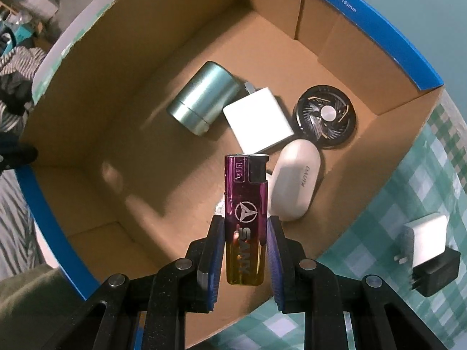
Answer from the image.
Please estimate how far the white charger block at (257, 123) lies from the teal tin at (203, 102). Answer in a sentence.

The distance from the white charger block to the teal tin is 0.050 metres.

Please estimate how far the checked cloth at (429, 157) lies from the round black disc at (325, 116). Answer in a sentence.

The distance from the checked cloth to the round black disc is 0.157 metres.

Please estimate how far the cardboard box at (85, 121) lies from the white oval case at (295, 182). Answer in a sentence.

The distance from the cardboard box to the white oval case is 0.221 metres.

width of the white charger block? Answer in a sentence.

The span of the white charger block from edge to edge is 0.047 metres.

What depth does the camera see the white charger block at? Answer in a sentence.

The white charger block lies at roughly 0.188 metres from the camera.

When you look at this photo, can you tell me which of the two, the white plug adapter or the checked cloth, is positioned farther away from the camera that took it? Answer in a sentence.

In this photo, of the white plug adapter and the checked cloth, the more distant one is the checked cloth.

